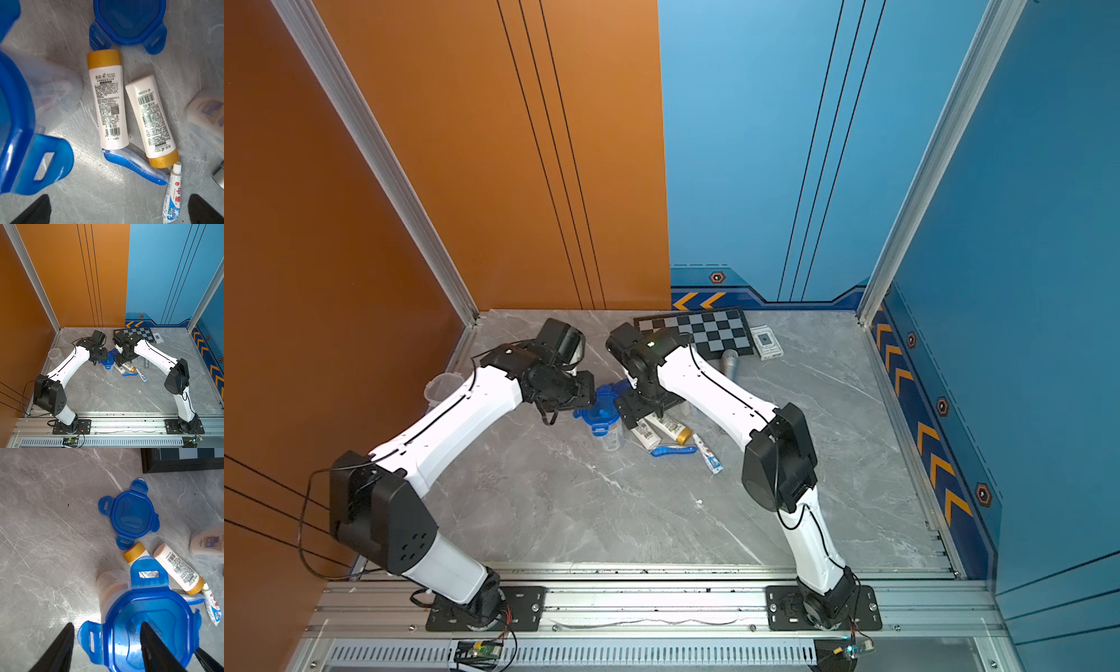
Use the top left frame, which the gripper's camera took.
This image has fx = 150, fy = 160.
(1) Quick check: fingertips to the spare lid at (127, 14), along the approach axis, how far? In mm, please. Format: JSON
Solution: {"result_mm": 150}
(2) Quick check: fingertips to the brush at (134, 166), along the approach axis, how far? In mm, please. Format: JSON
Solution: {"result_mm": 102}
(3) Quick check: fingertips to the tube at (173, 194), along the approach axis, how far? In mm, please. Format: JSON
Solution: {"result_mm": 91}
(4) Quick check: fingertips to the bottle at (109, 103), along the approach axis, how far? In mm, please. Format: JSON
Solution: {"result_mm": 111}
